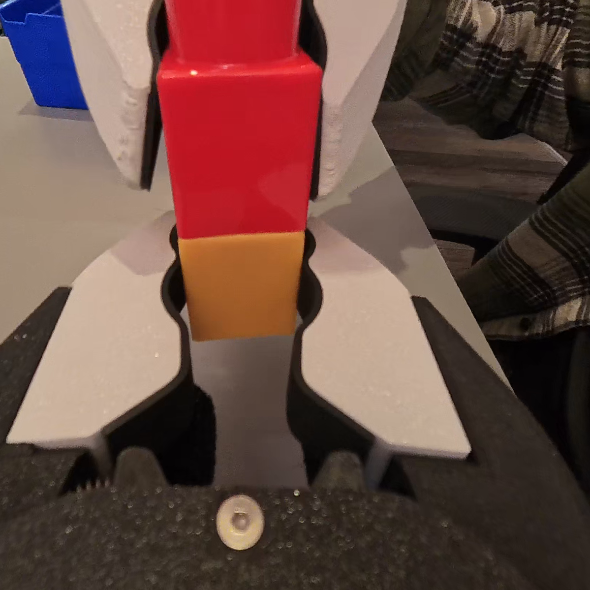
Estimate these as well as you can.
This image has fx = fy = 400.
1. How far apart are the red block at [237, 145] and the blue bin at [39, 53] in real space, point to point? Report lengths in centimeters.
44.7 centimeters.
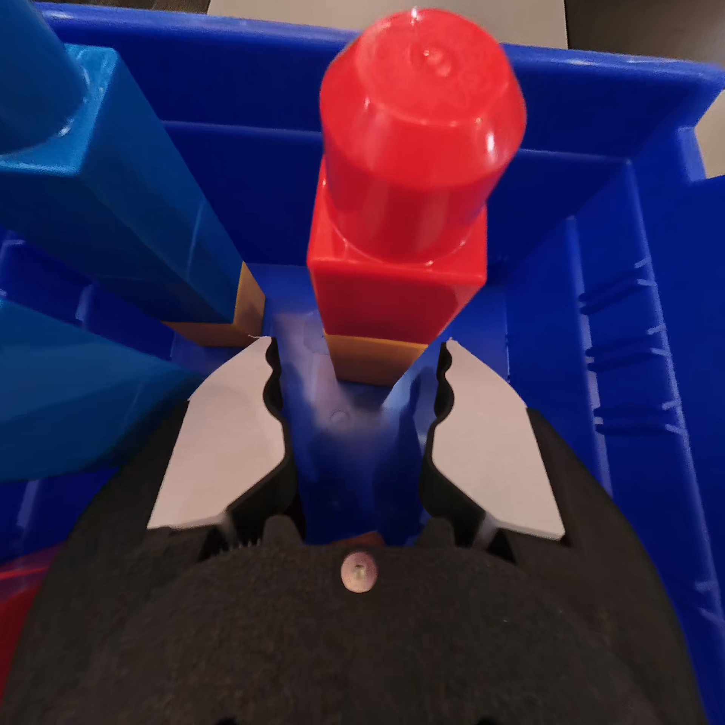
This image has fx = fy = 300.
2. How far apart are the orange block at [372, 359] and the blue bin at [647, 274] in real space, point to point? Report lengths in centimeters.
9.4 centimeters.
